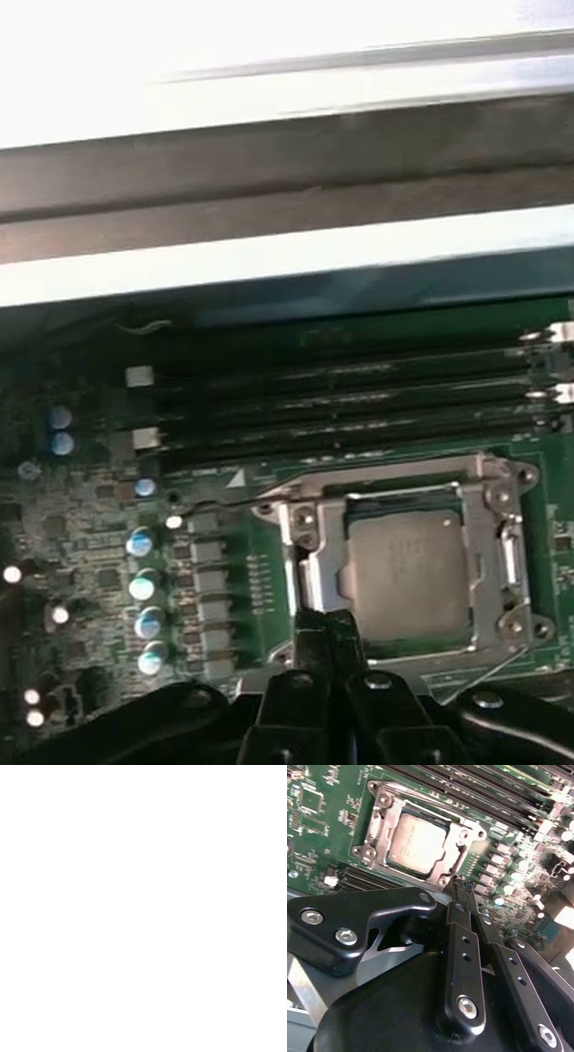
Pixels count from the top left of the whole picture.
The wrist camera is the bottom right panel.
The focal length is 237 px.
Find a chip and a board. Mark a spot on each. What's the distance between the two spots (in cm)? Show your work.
Chip: pixel (418, 842), depth ≈ 19.8 cm
Board: pixel (309, 813), depth ≈ 19.6 cm
Offset in the image plane ≈ 9.5 cm
Depth offset = 19.8 - 19.6 = 0.2 cm
Distance = √(offset in the image plane² + depth offset²) = √(9.5² + 0.2²) = 9.5 cm
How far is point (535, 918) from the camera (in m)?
0.24
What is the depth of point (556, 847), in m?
0.21
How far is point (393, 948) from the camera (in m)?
0.10
